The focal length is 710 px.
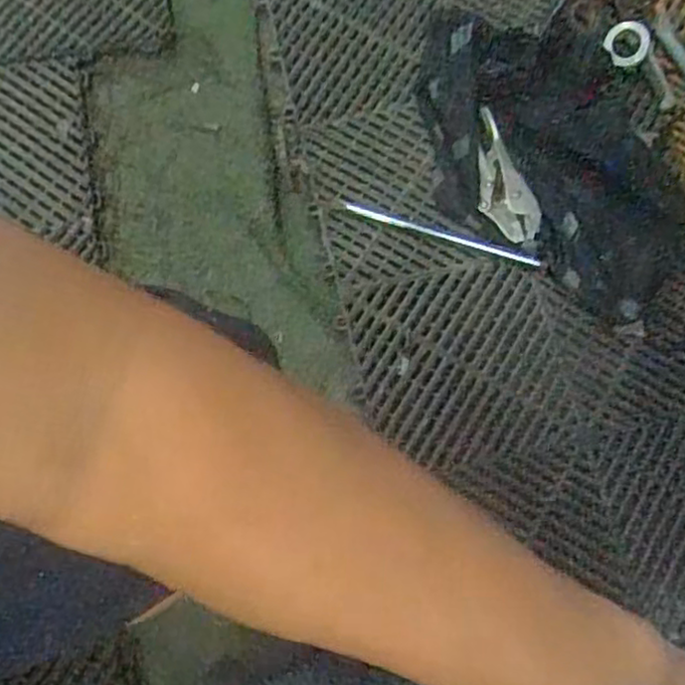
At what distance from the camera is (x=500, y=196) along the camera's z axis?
0.73m

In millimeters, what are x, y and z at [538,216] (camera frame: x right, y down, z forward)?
(198, -128, 717)

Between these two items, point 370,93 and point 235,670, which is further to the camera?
point 370,93

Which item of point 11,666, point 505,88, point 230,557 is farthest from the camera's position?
point 505,88

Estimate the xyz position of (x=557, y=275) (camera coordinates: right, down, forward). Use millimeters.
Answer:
(217, -67, 713)

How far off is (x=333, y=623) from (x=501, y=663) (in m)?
0.07

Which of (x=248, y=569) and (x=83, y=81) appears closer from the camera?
(x=248, y=569)

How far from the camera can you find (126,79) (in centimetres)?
79.9

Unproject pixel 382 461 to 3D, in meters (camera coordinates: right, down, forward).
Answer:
(0.015, 0.043, 0.258)

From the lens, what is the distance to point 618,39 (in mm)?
763

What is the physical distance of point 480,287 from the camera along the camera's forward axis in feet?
2.37

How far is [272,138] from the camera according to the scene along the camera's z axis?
0.77 meters

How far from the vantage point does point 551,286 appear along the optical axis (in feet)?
2.35

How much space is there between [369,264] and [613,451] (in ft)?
1.00

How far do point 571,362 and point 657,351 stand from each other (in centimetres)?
8.7

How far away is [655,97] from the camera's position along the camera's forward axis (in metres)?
0.77

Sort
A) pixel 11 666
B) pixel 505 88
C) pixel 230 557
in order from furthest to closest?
pixel 505 88 > pixel 11 666 > pixel 230 557

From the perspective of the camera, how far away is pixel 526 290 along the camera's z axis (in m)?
0.72

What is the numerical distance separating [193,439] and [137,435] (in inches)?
0.67

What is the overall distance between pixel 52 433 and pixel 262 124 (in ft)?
2.03

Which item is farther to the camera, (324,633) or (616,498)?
(616,498)

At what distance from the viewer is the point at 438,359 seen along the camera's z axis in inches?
27.66

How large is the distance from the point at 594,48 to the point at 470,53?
0.477ft
